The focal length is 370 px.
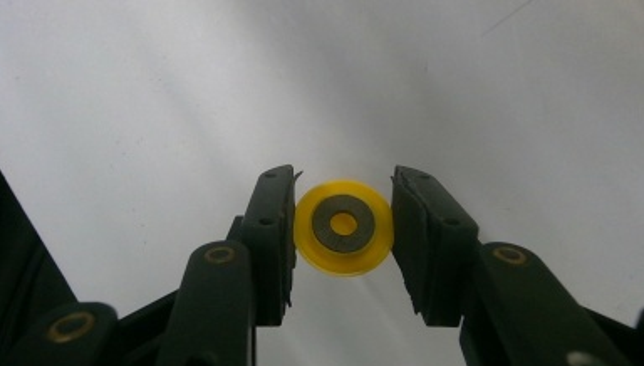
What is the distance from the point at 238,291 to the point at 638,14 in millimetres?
202

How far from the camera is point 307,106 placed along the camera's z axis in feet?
0.53

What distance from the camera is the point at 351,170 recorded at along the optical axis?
0.16 m

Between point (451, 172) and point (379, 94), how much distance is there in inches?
1.79

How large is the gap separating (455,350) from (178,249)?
0.403 feet

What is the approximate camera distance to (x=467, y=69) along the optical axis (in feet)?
0.53

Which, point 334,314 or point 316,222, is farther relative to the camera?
point 334,314

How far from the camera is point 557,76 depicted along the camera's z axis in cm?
15.9

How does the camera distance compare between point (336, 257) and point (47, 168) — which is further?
point (47, 168)

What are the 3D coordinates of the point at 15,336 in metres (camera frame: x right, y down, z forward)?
(-0.180, 0.090, 0.208)

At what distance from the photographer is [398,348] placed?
14.9 cm

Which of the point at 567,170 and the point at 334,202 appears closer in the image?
the point at 334,202

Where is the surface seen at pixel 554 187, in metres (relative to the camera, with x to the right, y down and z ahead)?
(0.097, 0.002, 0.154)

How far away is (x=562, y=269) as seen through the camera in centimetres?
15.0

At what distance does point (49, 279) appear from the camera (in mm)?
218

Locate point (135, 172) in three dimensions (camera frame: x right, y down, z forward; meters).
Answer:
(-0.083, -0.005, 0.159)

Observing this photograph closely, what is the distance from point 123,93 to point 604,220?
215mm

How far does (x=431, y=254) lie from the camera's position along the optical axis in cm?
7.5

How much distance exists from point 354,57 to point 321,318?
0.11m

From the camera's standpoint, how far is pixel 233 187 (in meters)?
0.16

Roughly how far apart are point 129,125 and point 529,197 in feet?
0.58
